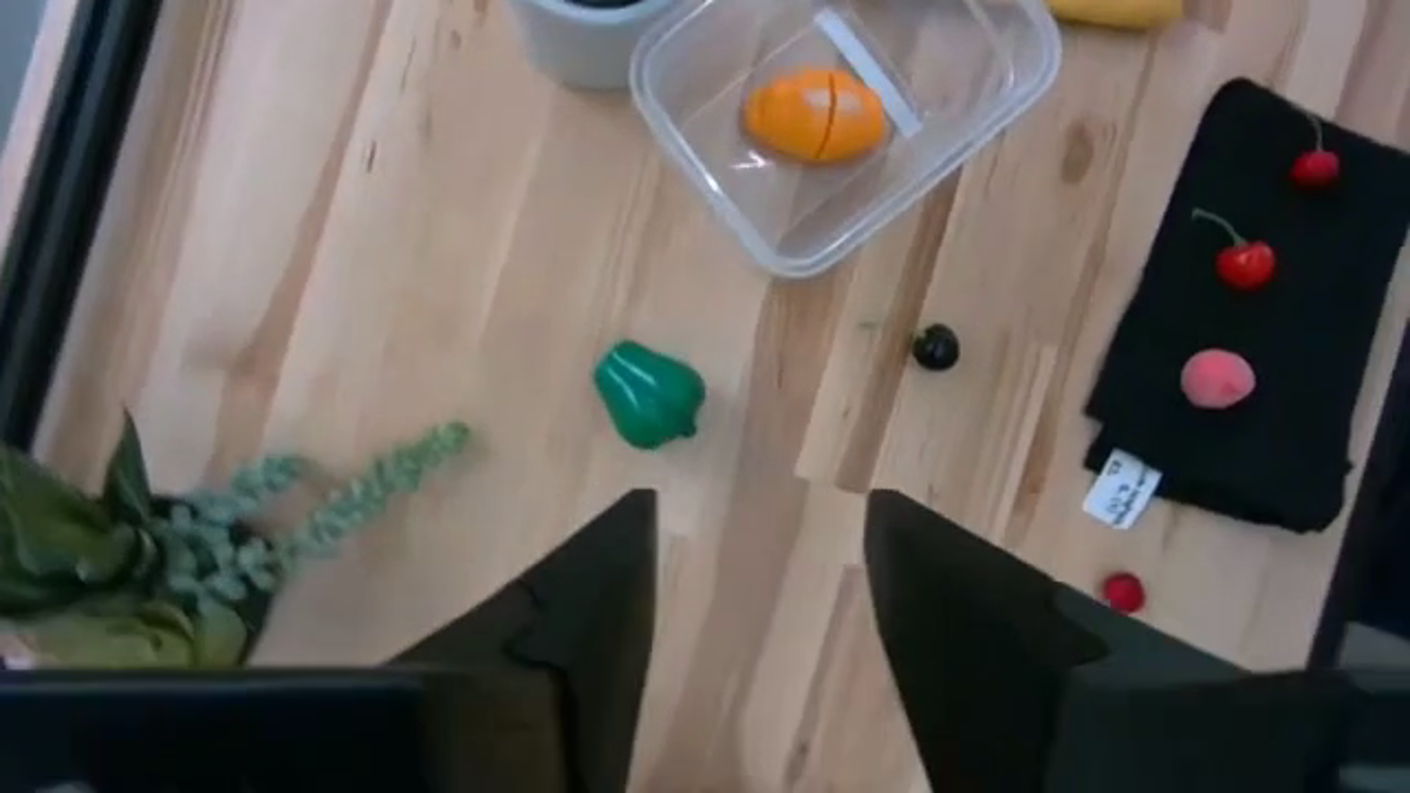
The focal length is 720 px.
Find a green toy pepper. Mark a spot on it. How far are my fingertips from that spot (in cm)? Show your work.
Where the fingertips would meet: at (775, 528), depth ≈ 11.0 cm
Green toy pepper: at (648, 384), depth ≈ 34.2 cm
Forward = object depth − fingertip depth = 34.2 − 11.0 = 23.2 cm
Right of the fingertips ≈ -3.9 cm
Down from the fingertips ≈ -2.8 cm
Total distance = √(forward² + right² + down²) = √(23.2² + (-3.9)² + (-2.8)²) = 23.7 cm
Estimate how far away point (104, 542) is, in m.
0.281
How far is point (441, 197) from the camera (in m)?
0.363
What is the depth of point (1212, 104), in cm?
42.2
